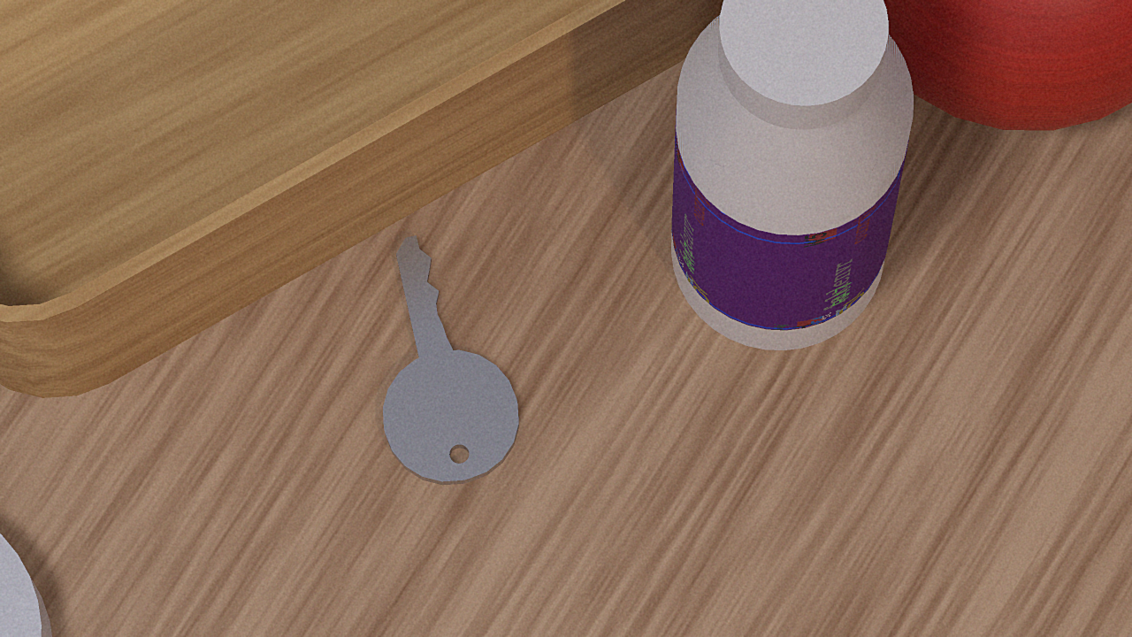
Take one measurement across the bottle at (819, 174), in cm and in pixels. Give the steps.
Physical size ≈ 4.3 cm
Edges: (674, 169), (900, 178)
Size in the image = √((900 − 674)² + (178 − 169)²) = 226 px
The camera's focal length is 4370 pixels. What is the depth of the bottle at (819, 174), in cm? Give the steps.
Distance from the camera = focal length × physical size ÷ size in the image = 4370 × 4.3 ÷ 226 = 83.1 cm
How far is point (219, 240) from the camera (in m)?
0.852
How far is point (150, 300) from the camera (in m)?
0.862
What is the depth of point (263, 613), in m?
0.880
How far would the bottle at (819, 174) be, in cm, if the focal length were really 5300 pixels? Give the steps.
Distance from the camera = focal length × physical size ÷ size in the image = 5300 × 4.3 ÷ 226 = 100.8 cm
